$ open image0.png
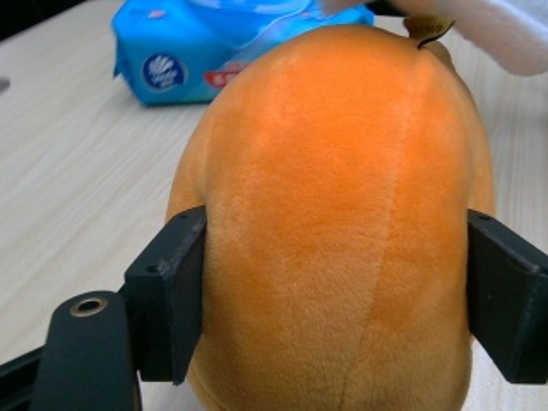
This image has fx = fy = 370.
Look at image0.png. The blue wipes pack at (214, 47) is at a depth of 27 cm.
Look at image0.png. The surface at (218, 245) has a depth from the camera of 8 cm.
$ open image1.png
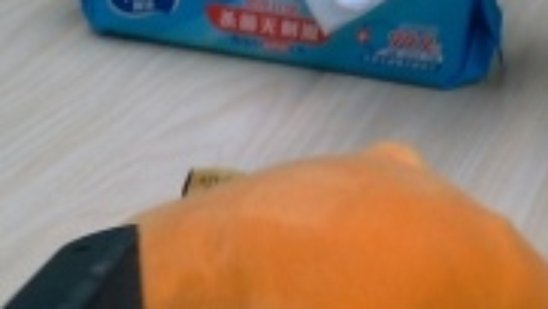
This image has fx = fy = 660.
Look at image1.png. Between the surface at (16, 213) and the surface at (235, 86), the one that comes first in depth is the surface at (16, 213).
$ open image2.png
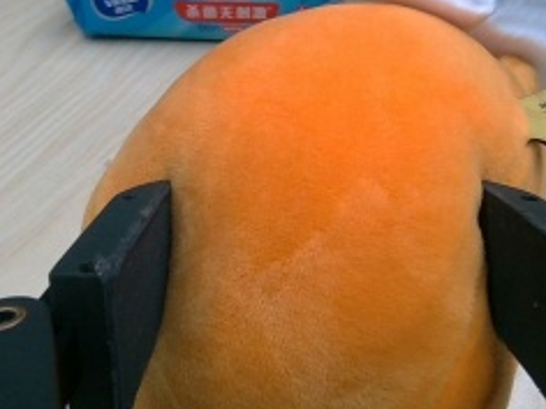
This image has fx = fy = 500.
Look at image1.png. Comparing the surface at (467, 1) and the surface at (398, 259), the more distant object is the surface at (467, 1).
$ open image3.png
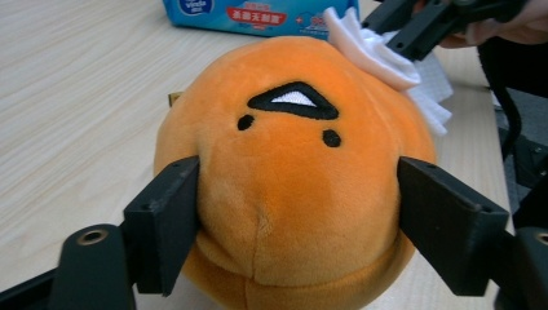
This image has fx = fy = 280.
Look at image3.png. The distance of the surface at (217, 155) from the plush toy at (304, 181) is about 3 cm.
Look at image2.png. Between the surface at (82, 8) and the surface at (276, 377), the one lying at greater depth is the surface at (82, 8).
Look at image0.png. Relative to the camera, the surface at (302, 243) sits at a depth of 7 cm.
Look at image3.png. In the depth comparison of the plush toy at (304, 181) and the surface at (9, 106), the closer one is the plush toy at (304, 181).
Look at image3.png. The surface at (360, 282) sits 8 cm from the camera.
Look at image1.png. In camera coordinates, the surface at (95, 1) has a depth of 33 cm.
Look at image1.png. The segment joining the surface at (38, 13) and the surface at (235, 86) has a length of 12 cm.
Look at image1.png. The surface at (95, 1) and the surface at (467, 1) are 17 cm apart.
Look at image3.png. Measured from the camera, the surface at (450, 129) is 24 cm away.
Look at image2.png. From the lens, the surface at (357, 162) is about 9 cm away.
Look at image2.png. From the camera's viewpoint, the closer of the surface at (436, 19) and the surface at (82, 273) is the surface at (82, 273).
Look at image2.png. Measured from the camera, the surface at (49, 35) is 32 cm away.
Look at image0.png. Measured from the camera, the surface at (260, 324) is 7 cm away.
